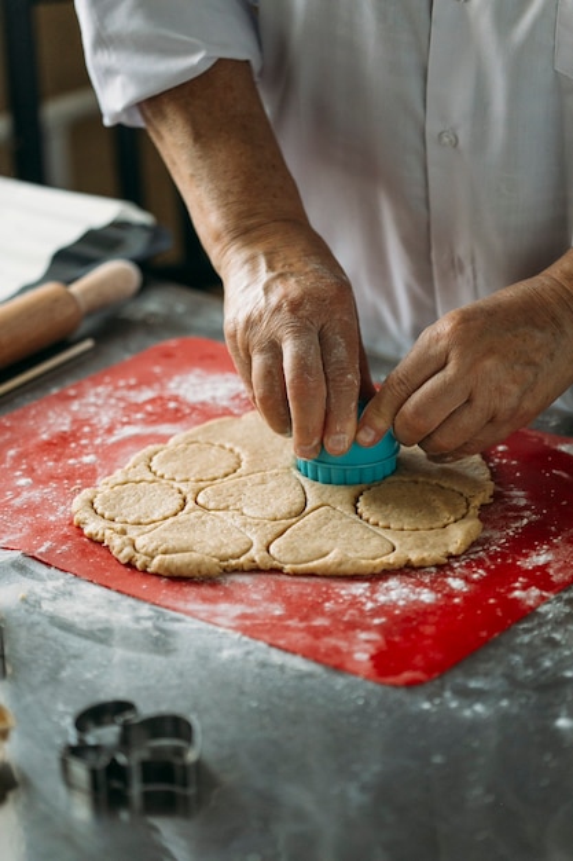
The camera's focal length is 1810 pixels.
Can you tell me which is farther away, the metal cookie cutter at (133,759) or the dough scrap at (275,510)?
The dough scrap, it's more distant.
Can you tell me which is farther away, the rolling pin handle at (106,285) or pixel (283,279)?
The rolling pin handle at (106,285), it's more distant.
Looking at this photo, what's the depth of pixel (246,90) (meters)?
Close to 1.381 m.
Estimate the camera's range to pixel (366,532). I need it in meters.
It's roughly 1.205 m from the lens.
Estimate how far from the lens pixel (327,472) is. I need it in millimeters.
Maybe 1263 mm.
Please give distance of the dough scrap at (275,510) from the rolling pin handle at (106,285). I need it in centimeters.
About 39.2 cm.
